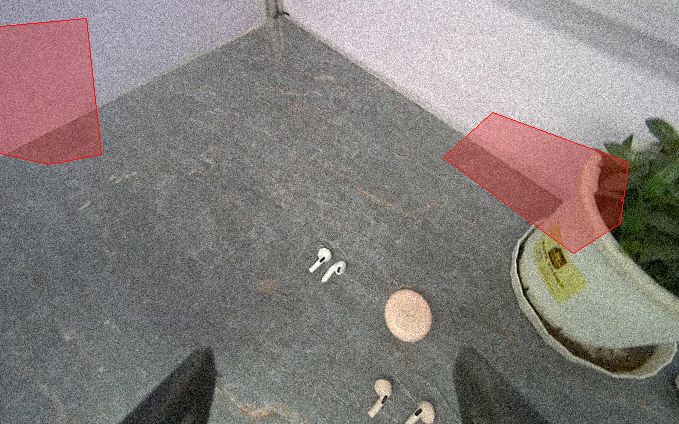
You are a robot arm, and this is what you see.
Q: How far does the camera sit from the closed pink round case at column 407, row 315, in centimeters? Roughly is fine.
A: approx. 32cm
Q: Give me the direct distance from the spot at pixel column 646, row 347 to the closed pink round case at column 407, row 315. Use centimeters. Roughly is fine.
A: approx. 25cm
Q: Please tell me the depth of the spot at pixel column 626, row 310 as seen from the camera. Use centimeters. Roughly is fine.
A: approx. 25cm
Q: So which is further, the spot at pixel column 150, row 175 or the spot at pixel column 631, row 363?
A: the spot at pixel column 150, row 175
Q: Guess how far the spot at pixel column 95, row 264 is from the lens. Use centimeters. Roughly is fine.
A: approx. 36cm
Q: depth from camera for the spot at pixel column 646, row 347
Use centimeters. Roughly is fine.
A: approx. 33cm
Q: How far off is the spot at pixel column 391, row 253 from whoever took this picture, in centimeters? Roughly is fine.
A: approx. 38cm
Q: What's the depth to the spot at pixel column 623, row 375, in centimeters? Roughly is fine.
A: approx. 31cm
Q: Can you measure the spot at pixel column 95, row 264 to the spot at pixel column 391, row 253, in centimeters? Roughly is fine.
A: approx. 36cm
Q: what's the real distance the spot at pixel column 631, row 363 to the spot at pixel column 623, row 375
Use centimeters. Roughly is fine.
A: approx. 3cm
